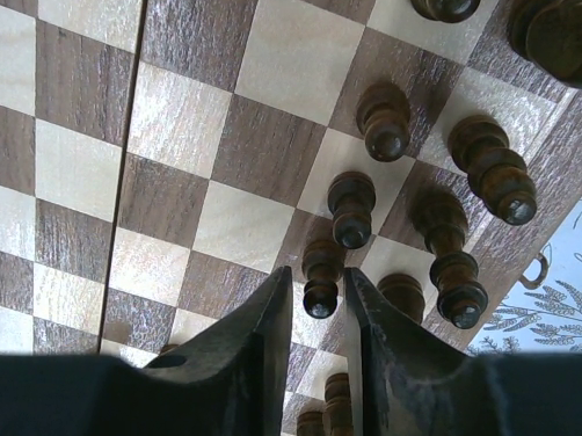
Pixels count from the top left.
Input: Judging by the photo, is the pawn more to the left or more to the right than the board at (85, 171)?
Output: Right.
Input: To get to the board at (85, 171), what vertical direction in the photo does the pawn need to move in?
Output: Up.
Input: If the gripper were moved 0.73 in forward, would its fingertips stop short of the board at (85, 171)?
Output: Yes.
